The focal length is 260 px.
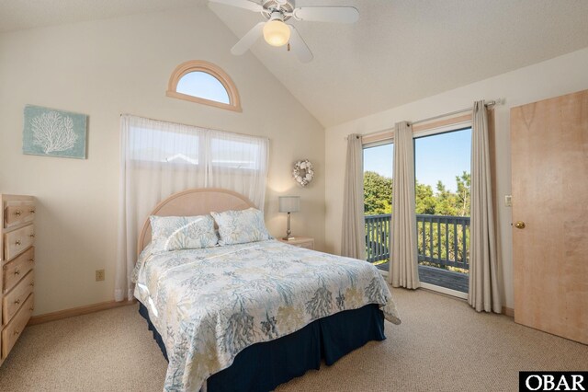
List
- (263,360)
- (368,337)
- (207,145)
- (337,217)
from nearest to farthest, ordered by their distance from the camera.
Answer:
1. (263,360)
2. (368,337)
3. (207,145)
4. (337,217)

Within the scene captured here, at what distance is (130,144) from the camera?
295cm

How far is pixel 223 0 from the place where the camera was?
1.94 metres

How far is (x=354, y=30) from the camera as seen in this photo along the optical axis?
3018 millimetres

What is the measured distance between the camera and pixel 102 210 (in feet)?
9.28

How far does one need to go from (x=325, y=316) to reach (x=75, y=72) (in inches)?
132

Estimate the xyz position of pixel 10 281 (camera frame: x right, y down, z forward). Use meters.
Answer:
(-2.00, 0.60, 1.86)

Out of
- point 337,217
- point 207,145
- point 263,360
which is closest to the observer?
point 263,360

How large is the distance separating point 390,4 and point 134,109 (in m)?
2.95

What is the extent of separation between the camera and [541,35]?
2.38 metres

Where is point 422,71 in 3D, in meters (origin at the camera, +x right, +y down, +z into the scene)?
(1.52, -1.48, 3.14)

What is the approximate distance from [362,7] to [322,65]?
3.26 ft

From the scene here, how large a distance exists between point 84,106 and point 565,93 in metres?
4.69

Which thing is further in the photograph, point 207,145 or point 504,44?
point 207,145

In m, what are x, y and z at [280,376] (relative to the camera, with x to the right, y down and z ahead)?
(-0.08, 1.13, 1.66)

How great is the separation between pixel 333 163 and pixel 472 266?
2575 millimetres

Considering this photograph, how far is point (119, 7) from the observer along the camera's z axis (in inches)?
110

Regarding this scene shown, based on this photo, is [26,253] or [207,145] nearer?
[26,253]

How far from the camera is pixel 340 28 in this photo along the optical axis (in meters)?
3.06

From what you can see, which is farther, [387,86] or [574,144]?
[387,86]

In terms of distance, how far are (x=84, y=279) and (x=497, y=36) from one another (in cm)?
475

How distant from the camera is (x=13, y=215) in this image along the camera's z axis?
189 cm

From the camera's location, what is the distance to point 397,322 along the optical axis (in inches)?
87.8
